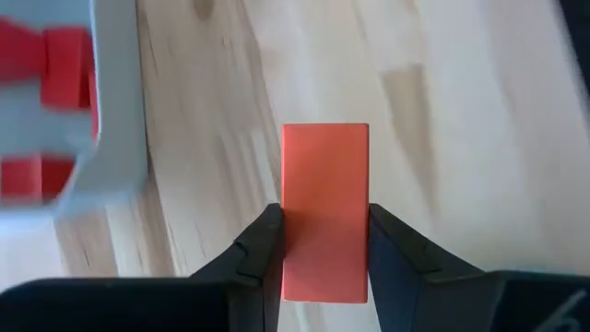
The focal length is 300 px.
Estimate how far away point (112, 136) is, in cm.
18.7
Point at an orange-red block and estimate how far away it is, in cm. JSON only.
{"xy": [21, 41], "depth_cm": 20.6}
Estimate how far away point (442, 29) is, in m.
0.216
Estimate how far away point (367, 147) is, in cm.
9.8
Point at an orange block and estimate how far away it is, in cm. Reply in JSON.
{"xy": [324, 201], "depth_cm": 9.8}
